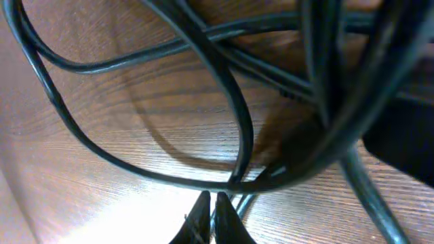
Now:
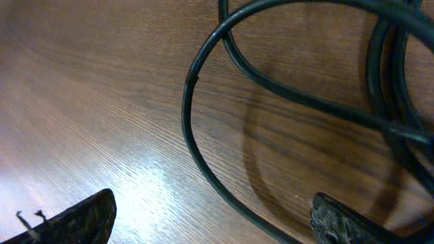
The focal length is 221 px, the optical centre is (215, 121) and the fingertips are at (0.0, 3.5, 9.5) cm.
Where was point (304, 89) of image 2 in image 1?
[142, 47]
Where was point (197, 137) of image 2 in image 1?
[116, 135]
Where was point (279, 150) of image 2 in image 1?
[159, 112]
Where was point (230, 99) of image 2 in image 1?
[113, 91]
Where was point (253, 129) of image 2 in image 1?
[140, 105]
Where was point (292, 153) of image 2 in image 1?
[166, 108]
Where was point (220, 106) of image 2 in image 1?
[112, 101]
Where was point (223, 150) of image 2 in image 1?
[135, 135]
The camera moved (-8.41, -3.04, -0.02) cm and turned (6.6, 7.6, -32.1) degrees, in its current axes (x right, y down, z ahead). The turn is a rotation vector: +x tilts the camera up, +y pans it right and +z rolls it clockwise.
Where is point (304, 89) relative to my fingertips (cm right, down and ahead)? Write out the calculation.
Same point in image 1: (142, 47)
Lens distortion: small
Without the rotation = (142, 47) rotated by (-6.6, -7.6, 32.1) degrees = (158, 36)
Shift in x = 158 - 304 = -146 px
Pixels from centre = 158 - 215 = -57 px
Depth = (focal length * move right - pixels from centre * move ahead) / shift = (221 * (-8.41) - (-57) * (-0.02)) / (-146) = (-1858.61 - 1.14) / (-146) = -1859.75 / (-146) = 12.7 cm
Right of the camera = (x - centre x) * depth / focal length = (304 - 215) * 12.7 / 221 = 5.1 cm
Down from the camera = (y - centre y) * depth / focal length = (89 - 121) * 12.7 / 221 = -1.8 cm
From the fingertips = (right, down, depth) - fingertips = (5.1, -1.8, 12.7) - (0.0, 3.5, 9.5) = (5.1, -5.3, 3.2) cm
Is that point where the fingertips would close? no
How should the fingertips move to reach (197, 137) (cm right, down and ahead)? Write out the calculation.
Same point in image 1: (116, 135)
Lens distortion: small
Without the rotation = (116, 135) rotated by (-6.6, -7.6, 32.1) degrees = (81, 94)
Shift in x = 81 - 197 = -116 px
Pixels from centre = 81 - 215 = -134 px
Depth = (focal length * move right - pixels from centre * move ahead) / shift = (221 * (-8.41) - (-134) * (-0.02)) / (-116) = (-1858.61 - 2.68) / (-116) = -1861.29 / (-116) = 16.0 cm
Right of the camera = (x - centre x) * depth / focal length = (197 - 215) * 16.0 / 221 = -1.3 cm
Down from the camera = (y - centre y) * depth / focal length = (137 - 121) * 16.0 / 221 = 1.2 cm
From the fingertips = (right, down, depth) - fingertips = (-1.3, 1.2, 16.0) - (0.0, 3.5, 9.5) = (-1.3, -2.3, 6.5) cm
Is that point where the fingertips would close? no
